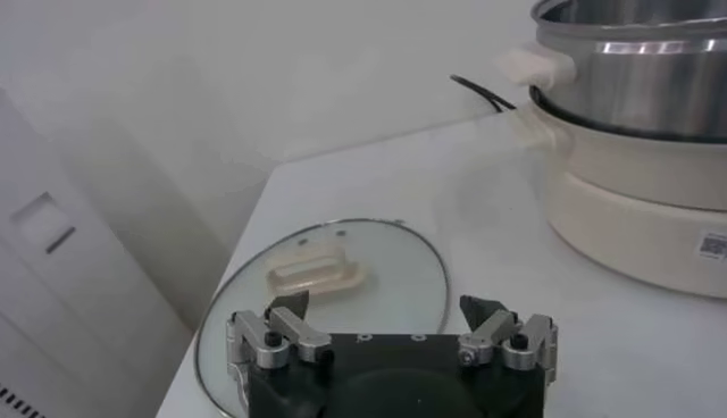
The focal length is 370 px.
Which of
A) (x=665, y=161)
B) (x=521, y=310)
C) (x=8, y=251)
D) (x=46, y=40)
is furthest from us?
(x=46, y=40)

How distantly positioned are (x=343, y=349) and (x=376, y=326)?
0.741ft

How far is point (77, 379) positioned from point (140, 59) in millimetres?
563

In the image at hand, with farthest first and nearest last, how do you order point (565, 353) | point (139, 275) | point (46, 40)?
point (139, 275) → point (46, 40) → point (565, 353)

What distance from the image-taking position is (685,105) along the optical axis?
0.767 feet

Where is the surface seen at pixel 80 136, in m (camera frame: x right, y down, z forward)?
(-0.587, -0.152, 0.758)

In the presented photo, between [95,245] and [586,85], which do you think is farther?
[95,245]

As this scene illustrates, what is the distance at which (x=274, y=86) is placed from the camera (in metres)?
0.69

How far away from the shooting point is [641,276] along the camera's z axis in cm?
32.5

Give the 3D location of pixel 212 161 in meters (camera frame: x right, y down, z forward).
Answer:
(-0.320, -0.103, 0.780)

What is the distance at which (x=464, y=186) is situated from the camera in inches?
21.25

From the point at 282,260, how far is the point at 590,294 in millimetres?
311

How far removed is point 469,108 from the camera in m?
0.70

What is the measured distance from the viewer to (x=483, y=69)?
0.66m

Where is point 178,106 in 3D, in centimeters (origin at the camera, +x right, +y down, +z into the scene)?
(-36.0, -20.1, 71.5)

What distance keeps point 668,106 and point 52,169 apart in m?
0.84

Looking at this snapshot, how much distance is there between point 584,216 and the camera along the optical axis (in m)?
0.35

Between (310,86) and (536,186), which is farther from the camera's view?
(310,86)

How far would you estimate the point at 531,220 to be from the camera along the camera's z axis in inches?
17.55

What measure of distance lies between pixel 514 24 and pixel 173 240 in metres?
0.86

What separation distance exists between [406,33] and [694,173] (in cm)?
49.3

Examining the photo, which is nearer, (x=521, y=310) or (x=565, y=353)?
(x=565, y=353)

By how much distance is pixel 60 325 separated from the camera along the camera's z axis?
607 mm
